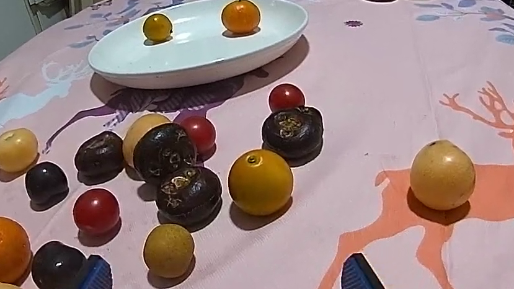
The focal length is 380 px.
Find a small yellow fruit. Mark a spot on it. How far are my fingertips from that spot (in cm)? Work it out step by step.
Where the fingertips would meet: at (231, 266), depth ≈ 12.9 cm
Small yellow fruit: at (168, 250), depth ≈ 18.8 cm
Forward = object depth - fingertip depth = 18.8 - 12.9 = 5.9 cm
Right of the fingertips ≈ -3.1 cm
Down from the fingertips ≈ 0.9 cm
Total distance = sqrt(forward^2 + right^2 + down^2) = sqrt(5.9^2 + (-3.1)^2 + 0.9^2) = 6.7 cm
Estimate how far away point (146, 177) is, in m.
0.248
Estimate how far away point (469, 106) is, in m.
0.274
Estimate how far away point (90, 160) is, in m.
0.271
